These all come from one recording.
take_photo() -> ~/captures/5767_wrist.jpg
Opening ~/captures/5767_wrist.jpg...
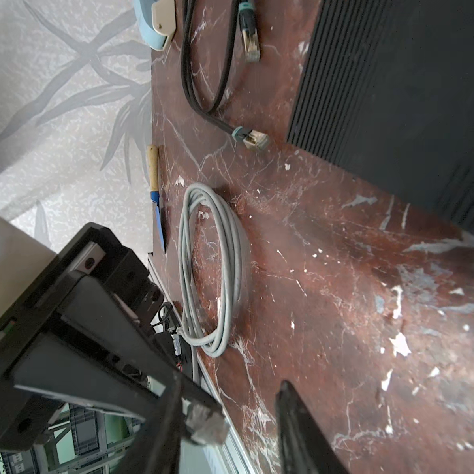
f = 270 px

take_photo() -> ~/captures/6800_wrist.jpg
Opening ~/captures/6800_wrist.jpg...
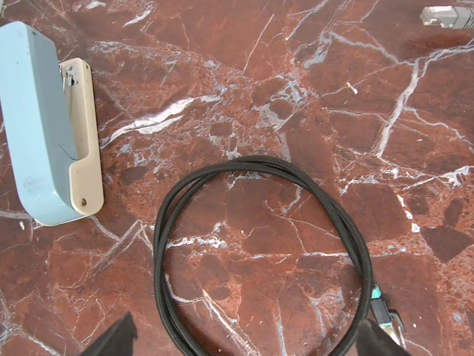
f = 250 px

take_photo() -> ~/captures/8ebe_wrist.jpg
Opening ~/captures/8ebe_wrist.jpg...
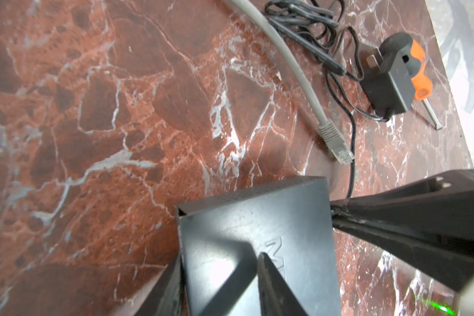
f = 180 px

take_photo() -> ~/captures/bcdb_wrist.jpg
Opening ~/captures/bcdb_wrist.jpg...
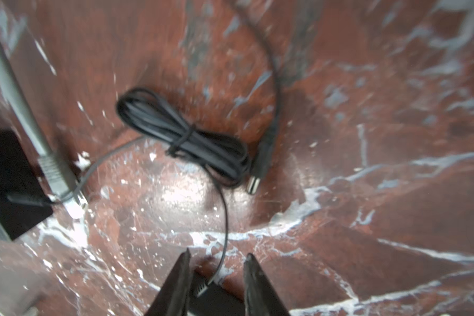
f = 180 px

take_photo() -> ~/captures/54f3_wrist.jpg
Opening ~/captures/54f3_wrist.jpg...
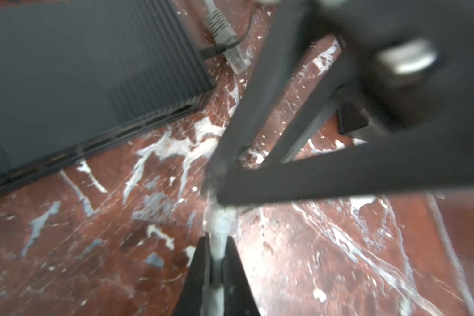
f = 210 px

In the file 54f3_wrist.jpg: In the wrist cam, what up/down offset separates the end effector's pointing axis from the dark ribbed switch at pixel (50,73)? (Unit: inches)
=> Up: 2.7 inches.
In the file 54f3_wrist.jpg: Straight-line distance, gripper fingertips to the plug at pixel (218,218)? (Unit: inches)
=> ~0.8 inches.
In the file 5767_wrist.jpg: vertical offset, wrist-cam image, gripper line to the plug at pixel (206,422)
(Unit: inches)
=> Down: 0.6 inches.
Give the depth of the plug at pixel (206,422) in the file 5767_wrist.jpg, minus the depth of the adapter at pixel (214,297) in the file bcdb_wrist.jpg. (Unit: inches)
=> 1.4 inches.
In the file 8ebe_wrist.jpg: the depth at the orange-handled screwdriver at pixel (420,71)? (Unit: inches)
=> ~8.0 inches.
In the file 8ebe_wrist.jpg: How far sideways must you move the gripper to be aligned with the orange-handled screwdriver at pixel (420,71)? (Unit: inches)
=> Right: 8.7 inches.
